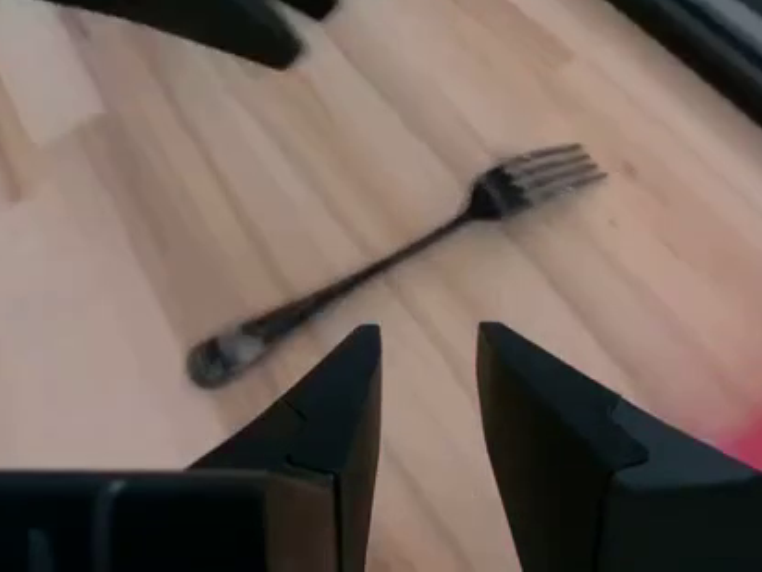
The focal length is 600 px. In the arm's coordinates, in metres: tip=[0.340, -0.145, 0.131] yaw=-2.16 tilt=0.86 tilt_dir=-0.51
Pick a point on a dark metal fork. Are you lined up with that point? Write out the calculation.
Dark metal fork: pixel (533, 176)
Spot straight below the gripper: (439, 459)
Error right in the picture: about 0.046 m
Error up in the picture: about 0.115 m
Picture right, in the arm's axes = (cos(yaw), sin(yaw)) = (cos(-2.16), sin(-2.16)) = (-0.556, -0.831)
Picture up, in the arm's axes = (-sin(yaw), cos(yaw)) = (0.831, -0.556)
Move = error right * picture right + error up * picture up = 0.046 * (-0.556, -0.831) + 0.115 * (0.831, -0.556) = (0.070, -0.102) m
Target = tip + move = (0.340, -0.145) + (0.070, -0.102) = (0.410, -0.247) m
Length of the move = sqrt(0.070^2 + (-0.102)^2) = 0.124 m
Lined up (within 0.02 m)? 0.124 >= 0.02, so no
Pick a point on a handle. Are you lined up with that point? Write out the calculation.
Handle: pixel (237, 348)
Spot straight below the gripper: (439, 459)
Error right in the picture: about -0.083 m
Error up in the picture: about 0.045 m
Picture right, in the arm's axes = (cos(yaw), sin(yaw)) = (cos(-2.16), sin(-2.16)) = (-0.556, -0.831)
Picture up, in the arm's axes = (-sin(yaw), cos(yaw)) = (0.831, -0.556)
Move = error right * picture right + error up * picture up = -0.083 * (-0.556, -0.831) + 0.045 * (0.831, -0.556) = (0.084, 0.044) m
Target = tip + move = (0.340, -0.145) + (0.084, 0.044) = (0.424, -0.101) m
Length of the move = sqrt(0.084^2 + 0.044^2) = 0.095 m
Lined up (within 0.02 m)? 0.095 >= 0.02, so no
